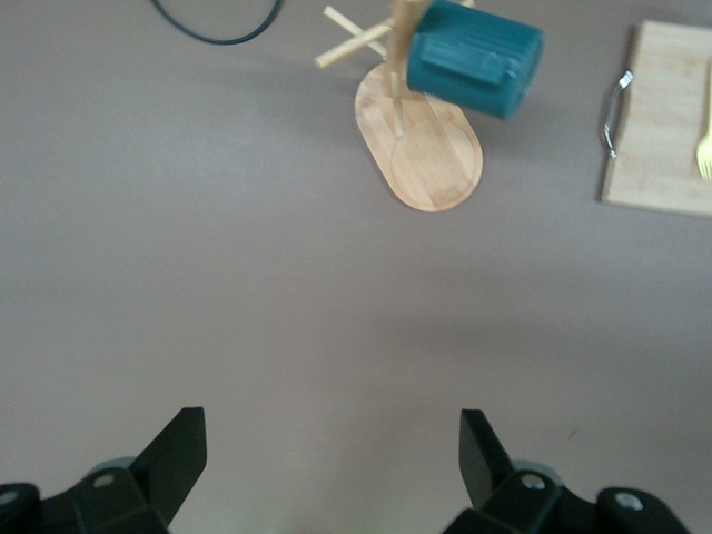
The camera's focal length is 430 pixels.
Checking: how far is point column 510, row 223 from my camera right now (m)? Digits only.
0.624

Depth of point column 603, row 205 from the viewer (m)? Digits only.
0.620

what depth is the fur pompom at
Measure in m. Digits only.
Fur pompom not found.

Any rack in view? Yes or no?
Yes.

